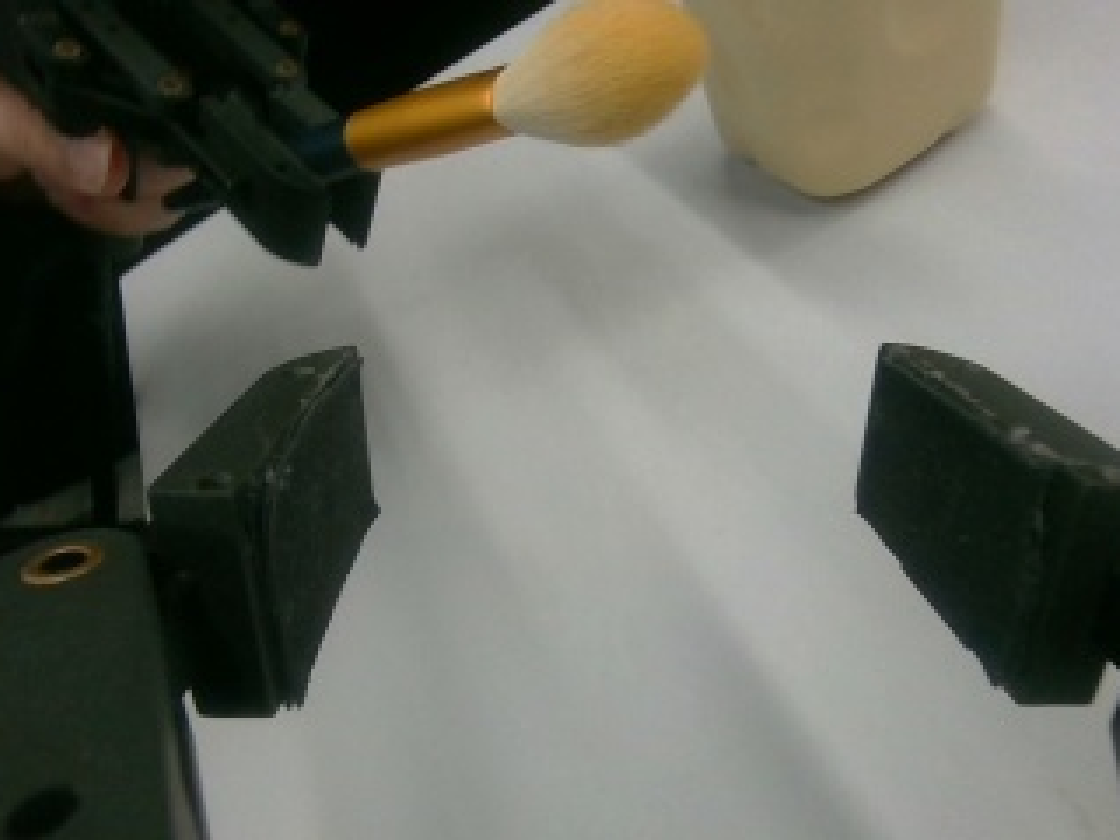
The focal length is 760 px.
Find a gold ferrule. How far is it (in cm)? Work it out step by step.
Pixel: (435, 120)
Endpoints: (418, 93), (435, 154)
Size in pixels = sqrt((435 - 418)^2 + (154 - 93)^2) = 63 px
Real size ≈ 1.3 cm
Distance = focal length * real size / size in pixels = 760 * 1.3 / 63 = 15.7 cm
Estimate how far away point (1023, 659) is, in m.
0.08
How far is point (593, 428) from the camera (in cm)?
25.8
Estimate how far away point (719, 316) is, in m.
0.27
